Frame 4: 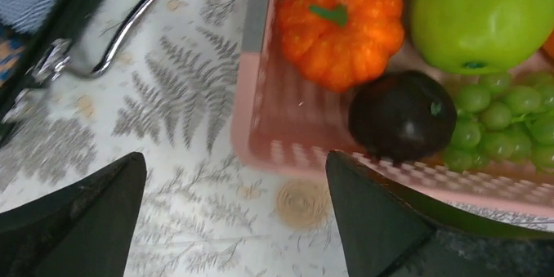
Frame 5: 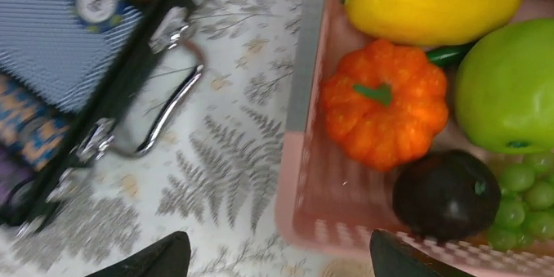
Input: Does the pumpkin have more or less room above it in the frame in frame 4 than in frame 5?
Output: less
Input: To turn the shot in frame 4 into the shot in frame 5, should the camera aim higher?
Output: yes
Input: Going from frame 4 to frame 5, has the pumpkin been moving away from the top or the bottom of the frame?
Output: the top
